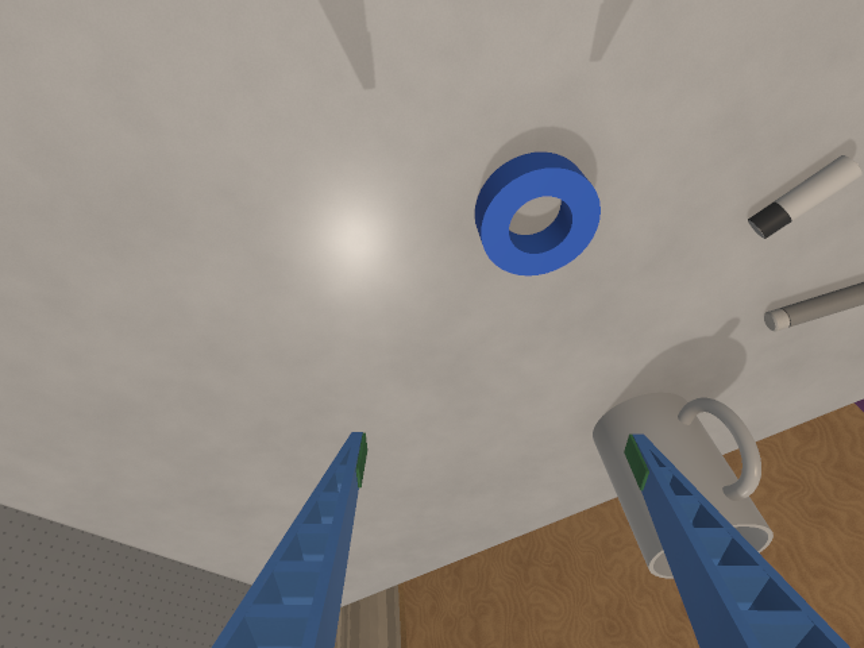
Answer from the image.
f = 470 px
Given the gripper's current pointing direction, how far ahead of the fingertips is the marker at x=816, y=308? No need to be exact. 16 cm
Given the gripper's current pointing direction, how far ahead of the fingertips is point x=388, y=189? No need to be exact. 12 cm
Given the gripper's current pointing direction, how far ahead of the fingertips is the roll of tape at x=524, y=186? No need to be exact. 11 cm
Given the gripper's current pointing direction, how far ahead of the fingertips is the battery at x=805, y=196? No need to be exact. 14 cm
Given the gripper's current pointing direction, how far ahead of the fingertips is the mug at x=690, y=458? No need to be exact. 11 cm
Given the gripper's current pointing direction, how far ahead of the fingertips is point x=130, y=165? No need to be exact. 10 cm
